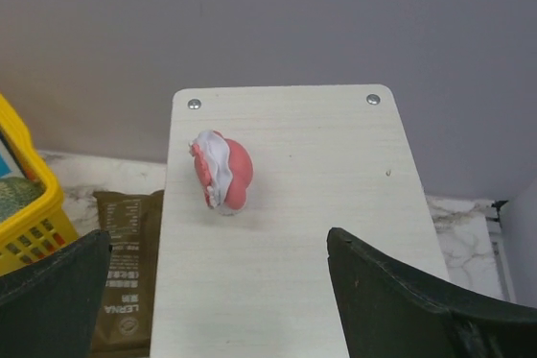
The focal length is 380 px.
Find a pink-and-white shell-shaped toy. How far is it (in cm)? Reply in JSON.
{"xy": [222, 162], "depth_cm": 23.4}
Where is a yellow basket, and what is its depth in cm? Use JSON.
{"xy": [39, 229], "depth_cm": 45.7}
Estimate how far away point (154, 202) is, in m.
0.62
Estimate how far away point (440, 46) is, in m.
0.44
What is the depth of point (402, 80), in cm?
48.9
